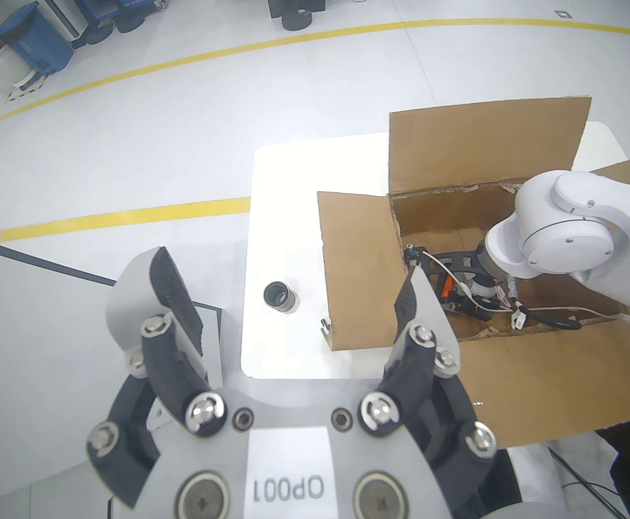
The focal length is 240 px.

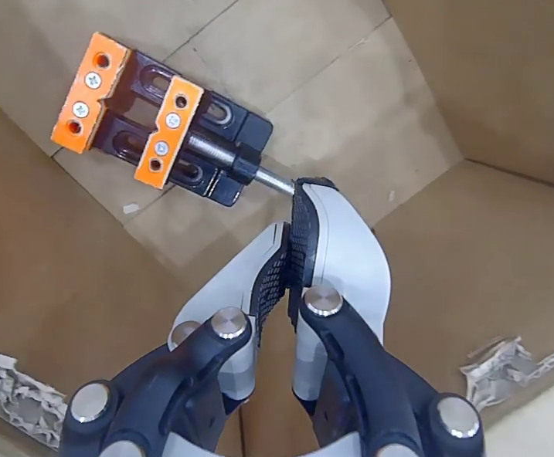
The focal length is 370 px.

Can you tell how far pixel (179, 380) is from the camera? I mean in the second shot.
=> Maybe 74 mm.
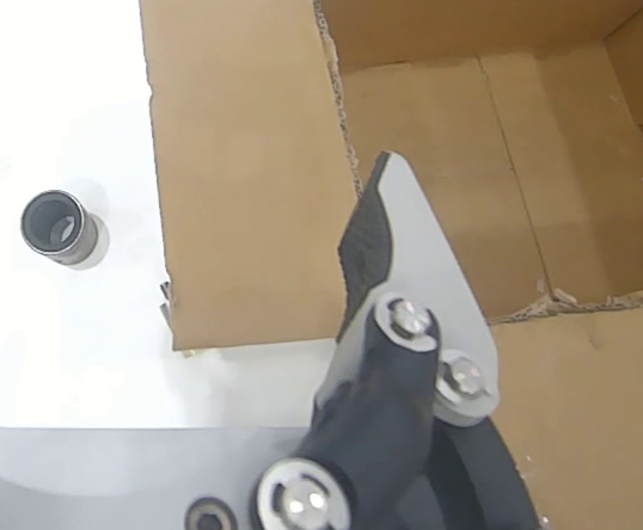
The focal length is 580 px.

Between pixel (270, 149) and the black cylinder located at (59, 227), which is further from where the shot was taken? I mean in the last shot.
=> The black cylinder located at (59, 227), it's more distant.
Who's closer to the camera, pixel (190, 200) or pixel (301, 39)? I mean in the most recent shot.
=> Pretty sure it's pixel (190, 200).
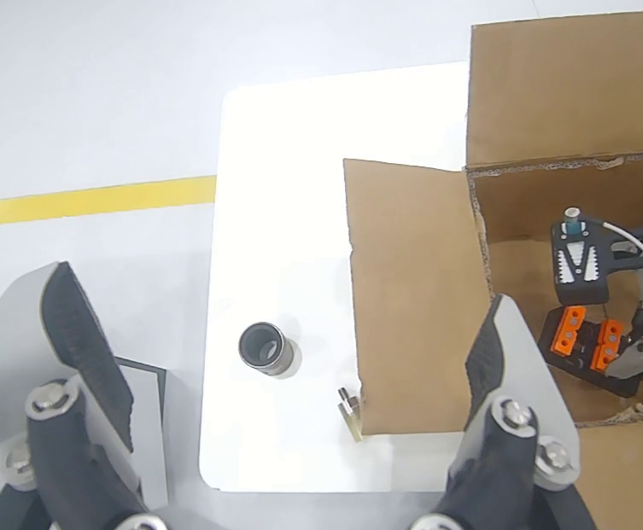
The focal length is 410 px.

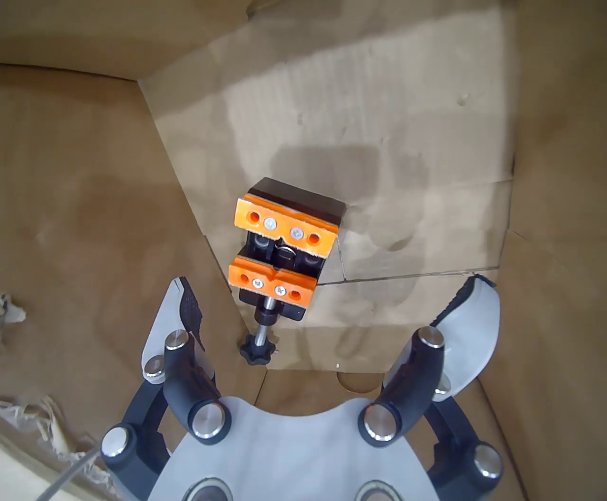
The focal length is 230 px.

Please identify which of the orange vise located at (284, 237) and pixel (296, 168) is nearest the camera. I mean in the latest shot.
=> It looks like the orange vise located at (284, 237) is nearer.
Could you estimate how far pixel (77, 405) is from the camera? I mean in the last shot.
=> About 94 mm from the camera.
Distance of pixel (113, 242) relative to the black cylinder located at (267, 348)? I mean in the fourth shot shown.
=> I'd say 1029 mm.
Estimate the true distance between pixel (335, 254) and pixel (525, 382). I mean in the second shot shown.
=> I get 105 mm.
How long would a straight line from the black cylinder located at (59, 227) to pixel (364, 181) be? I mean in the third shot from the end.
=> It's about 263 mm.
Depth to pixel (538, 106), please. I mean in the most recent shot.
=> Depth: 102 mm.
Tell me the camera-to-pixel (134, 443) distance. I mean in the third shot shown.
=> It's roughly 723 mm from the lens.
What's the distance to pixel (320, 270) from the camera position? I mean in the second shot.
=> About 101 mm.
